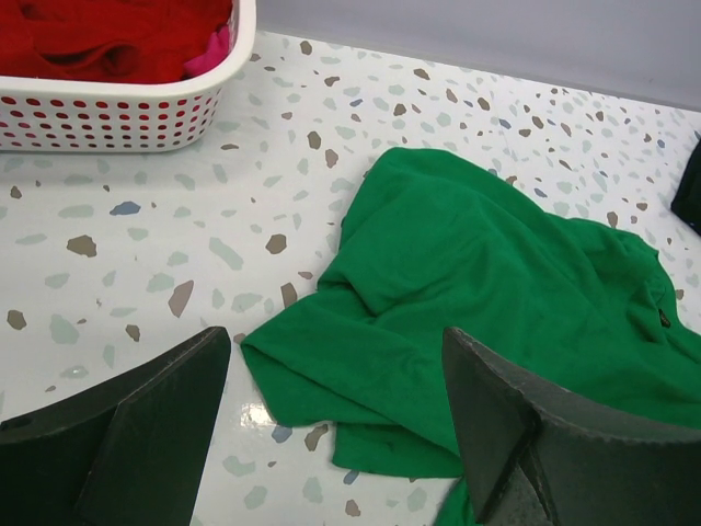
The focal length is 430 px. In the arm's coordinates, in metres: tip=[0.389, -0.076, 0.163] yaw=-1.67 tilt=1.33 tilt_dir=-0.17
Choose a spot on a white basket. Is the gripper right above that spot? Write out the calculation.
White basket: at (47, 115)
Where the gripper would land: (281, 405)
Error right in the image ~ -0.160 m
Error up in the image ~ 0.153 m
Image right, in the arm's axes = (cos(yaw), sin(yaw)) = (cos(-1.67), sin(-1.67)) = (-0.099, -0.995)
Image up, in the arm's axes = (-sin(yaw), cos(yaw)) = (0.995, -0.099)
Move = error right * image right + error up * image up = -0.160 * (-0.099, -0.995) + 0.153 * (0.995, -0.099) = (0.168, 0.144) m
Goal = tip + move = (0.389, -0.076) + (0.168, 0.144) = (0.557, 0.068) m
Distance to move = sqrt(0.168**2 + 0.144**2) = 0.221 m
Lined up (within 0.02 m)? 0.221 >= 0.02, so no
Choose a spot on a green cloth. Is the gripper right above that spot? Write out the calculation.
Green cloth: at (446, 247)
Where the gripper would land: (281, 405)
Error right in the image ~ 0.110 m
Error up in the image ~ 0.113 m
Image right, in the arm's axes = (cos(yaw), sin(yaw)) = (cos(-1.67), sin(-1.67)) = (-0.099, -0.995)
Image up, in the arm's axes = (-sin(yaw), cos(yaw)) = (0.995, -0.099)
Move = error right * image right + error up * image up = 0.110 * (-0.099, -0.995) + 0.113 * (0.995, -0.099) = (0.102, -0.121) m
Goal = tip + move = (0.389, -0.076) + (0.102, -0.121) = (0.491, -0.197) m
Distance to move = sqrt(0.102**2 + (-0.121)**2) = 0.158 m
Lined up (within 0.02 m)? 0.158 >= 0.02, so no
